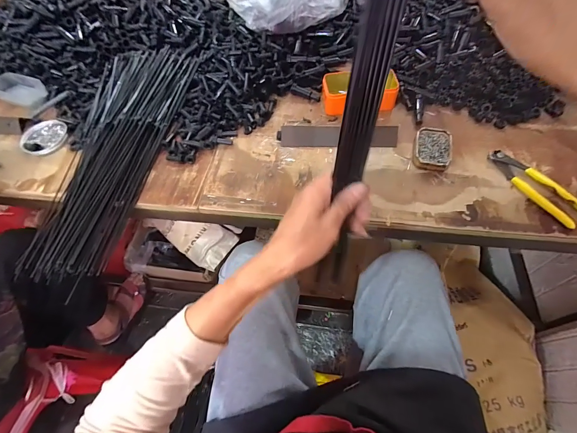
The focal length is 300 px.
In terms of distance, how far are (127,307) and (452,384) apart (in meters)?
0.907

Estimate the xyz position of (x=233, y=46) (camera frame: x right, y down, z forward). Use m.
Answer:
(-0.123, -0.377, 0.662)

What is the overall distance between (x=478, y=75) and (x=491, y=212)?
30.7 centimetres

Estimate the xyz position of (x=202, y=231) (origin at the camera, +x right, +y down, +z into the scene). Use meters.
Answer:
(-0.270, 0.048, 0.932)

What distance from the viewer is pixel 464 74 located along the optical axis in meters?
0.600

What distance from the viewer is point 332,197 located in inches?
11.74

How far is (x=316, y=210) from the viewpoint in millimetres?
282

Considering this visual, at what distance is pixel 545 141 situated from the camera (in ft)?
1.701

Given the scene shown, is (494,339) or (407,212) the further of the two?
(494,339)

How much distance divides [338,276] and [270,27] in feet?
2.633

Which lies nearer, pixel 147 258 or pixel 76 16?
pixel 76 16

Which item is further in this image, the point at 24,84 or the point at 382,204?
the point at 24,84

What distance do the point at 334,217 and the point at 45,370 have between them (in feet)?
2.700

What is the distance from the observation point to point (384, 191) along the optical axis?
20.05 inches

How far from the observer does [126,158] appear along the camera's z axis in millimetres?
552

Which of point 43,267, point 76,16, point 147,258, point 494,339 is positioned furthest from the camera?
point 147,258

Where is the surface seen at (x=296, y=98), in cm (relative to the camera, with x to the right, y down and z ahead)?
(1.6, -25.8, 65.2)

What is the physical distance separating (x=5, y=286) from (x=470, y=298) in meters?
1.152

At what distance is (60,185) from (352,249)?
0.853 meters

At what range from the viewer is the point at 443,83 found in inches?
23.61

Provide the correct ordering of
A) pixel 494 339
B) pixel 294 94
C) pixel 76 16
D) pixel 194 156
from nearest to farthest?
pixel 194 156 → pixel 294 94 → pixel 76 16 → pixel 494 339

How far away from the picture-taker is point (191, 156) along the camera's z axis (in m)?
0.556

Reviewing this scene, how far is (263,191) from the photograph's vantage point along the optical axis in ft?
1.727
